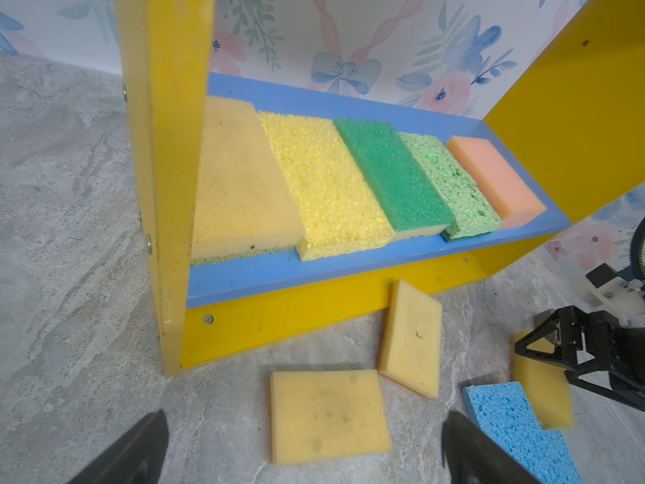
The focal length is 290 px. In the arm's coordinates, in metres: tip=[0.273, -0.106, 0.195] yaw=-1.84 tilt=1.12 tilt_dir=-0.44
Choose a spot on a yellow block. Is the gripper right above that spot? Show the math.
Yellow block: at (329, 420)
Going straight down, the gripper lands at: (223, 463)
Gap right in the image ≈ 0.086 m
Gap up in the image ≈ 0.030 m
Image right, in the arm's axes = (cos(yaw), sin(yaw)) = (cos(-1.84), sin(-1.84)) = (-0.266, -0.964)
Image up, in the arm's axes = (-sin(yaw), cos(yaw)) = (0.964, -0.266)
Move = gap right × image right + gap up × image up = 0.086 × (-0.266, -0.964) + 0.030 × (0.964, -0.266) = (0.006, -0.091) m
Goal = tip + move = (0.273, -0.106) + (0.006, -0.091) = (0.279, -0.197) m
Length of the move = √(0.006² + (-0.091)²) = 0.091 m
Lined up (within 0.02 m)? 0.091 ≥ 0.02, so no
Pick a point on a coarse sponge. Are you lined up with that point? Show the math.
Coarse sponge: at (477, 219)
Going straight down, the gripper lands at: (223, 463)
Gap right in the image ≈ 0.175 m
Gap up in the image ≈ 0.164 m
Image right, in the arm's axes = (cos(yaw), sin(yaw)) = (cos(-1.84), sin(-1.84)) = (-0.266, -0.964)
Image up, in the arm's axes = (-sin(yaw), cos(yaw)) = (0.964, -0.266)
Move = gap right × image right + gap up × image up = 0.175 × (-0.266, -0.964) + 0.164 × (0.964, -0.266) = (0.112, -0.212) m
Goal = tip + move = (0.273, -0.106) + (0.112, -0.212) = (0.385, -0.318) m
Length of the move = √(0.112² + (-0.212)²) = 0.240 m
Lined up (within 0.02 m)? 0.240 ≥ 0.02, so no
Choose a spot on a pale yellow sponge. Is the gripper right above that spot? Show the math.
Pale yellow sponge: at (346, 223)
Going straight down, the gripper lands at: (223, 463)
Gap right in the image ≈ 0.041 m
Gap up in the image ≈ 0.121 m
Image right, in the arm's axes = (cos(yaw), sin(yaw)) = (cos(-1.84), sin(-1.84)) = (-0.266, -0.964)
Image up, in the arm's axes = (-sin(yaw), cos(yaw)) = (0.964, -0.266)
Move = gap right × image right + gap up × image up = 0.041 × (-0.266, -0.964) + 0.121 × (0.964, -0.266) = (0.106, -0.072) m
Goal = tip + move = (0.273, -0.106) + (0.106, -0.072) = (0.379, -0.178) m
Length of the move = √(0.106² + (-0.072)²) = 0.128 m
Lined up (within 0.02 m)? 0.128 ≥ 0.02, so no
